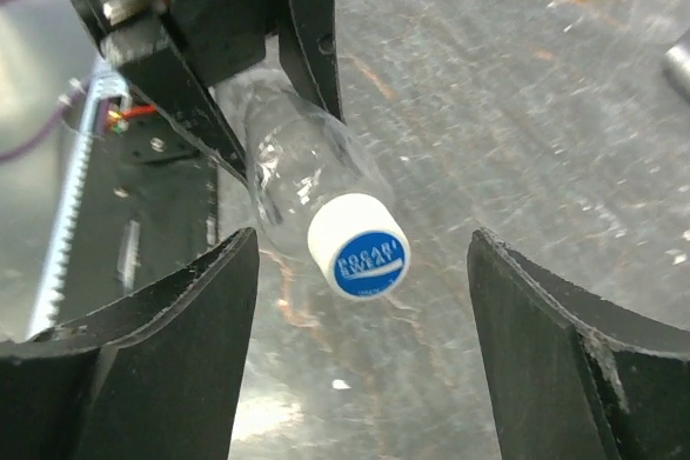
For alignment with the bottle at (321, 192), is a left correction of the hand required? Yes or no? yes
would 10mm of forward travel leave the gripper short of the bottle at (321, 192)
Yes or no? yes
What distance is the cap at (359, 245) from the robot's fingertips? 11mm
